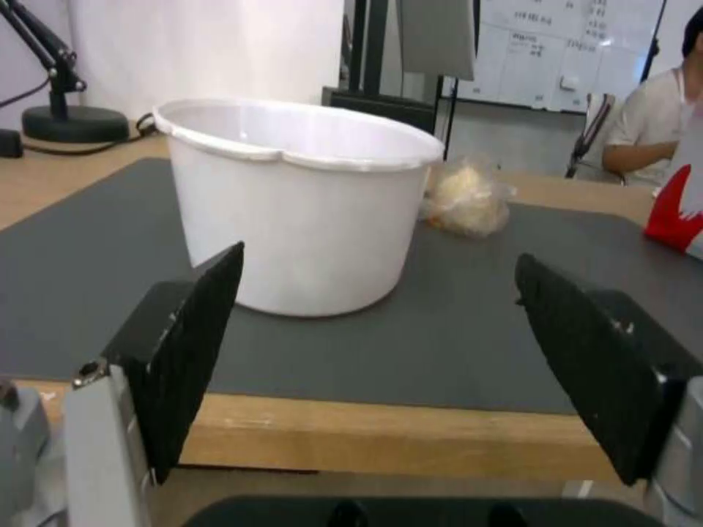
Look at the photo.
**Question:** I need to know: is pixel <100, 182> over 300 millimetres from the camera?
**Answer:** Yes.

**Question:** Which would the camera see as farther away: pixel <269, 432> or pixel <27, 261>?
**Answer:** Pixel <27, 261>.

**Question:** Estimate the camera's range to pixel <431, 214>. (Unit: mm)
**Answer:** 419 millimetres.

